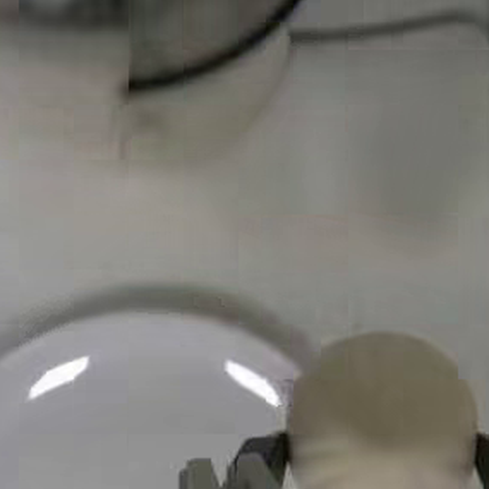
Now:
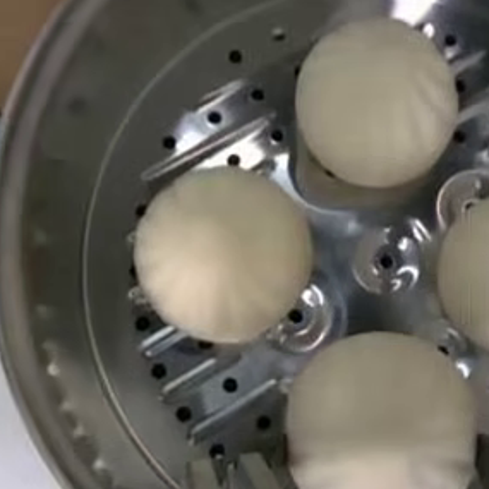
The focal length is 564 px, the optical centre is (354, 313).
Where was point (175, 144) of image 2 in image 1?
out of view
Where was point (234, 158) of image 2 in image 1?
out of view
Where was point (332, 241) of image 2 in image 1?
out of view
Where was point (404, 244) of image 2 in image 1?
out of view
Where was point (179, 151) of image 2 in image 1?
out of view
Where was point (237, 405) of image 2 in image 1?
out of view
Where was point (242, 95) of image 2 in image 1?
out of view
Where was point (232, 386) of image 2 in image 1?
out of view
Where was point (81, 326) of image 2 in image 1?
out of view
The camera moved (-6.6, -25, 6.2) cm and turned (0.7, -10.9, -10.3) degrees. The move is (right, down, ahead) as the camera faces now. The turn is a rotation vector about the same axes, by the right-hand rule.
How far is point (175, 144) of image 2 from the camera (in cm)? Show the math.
Same point in image 1: out of view, so can't triangulate
Depth by eye ≈ 27.2 cm
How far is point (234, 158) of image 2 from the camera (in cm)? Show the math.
Same point in image 1: out of view, so can't triangulate
Depth by eye ≈ 27.4 cm
